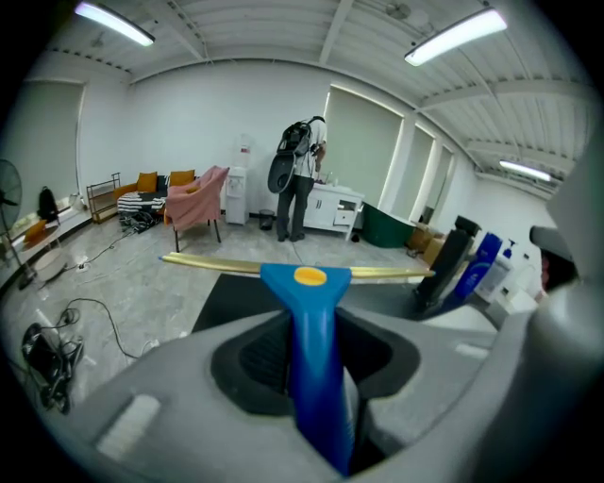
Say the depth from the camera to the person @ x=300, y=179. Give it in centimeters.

about 155.8 centimeters

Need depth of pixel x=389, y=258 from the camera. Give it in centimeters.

about 213.8 centimeters

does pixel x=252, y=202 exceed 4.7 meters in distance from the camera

no

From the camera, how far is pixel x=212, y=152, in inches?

about 73.4 inches

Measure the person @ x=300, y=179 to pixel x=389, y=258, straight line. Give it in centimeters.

about 181.4 centimeters

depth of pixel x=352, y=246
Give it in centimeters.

about 223.2 centimeters

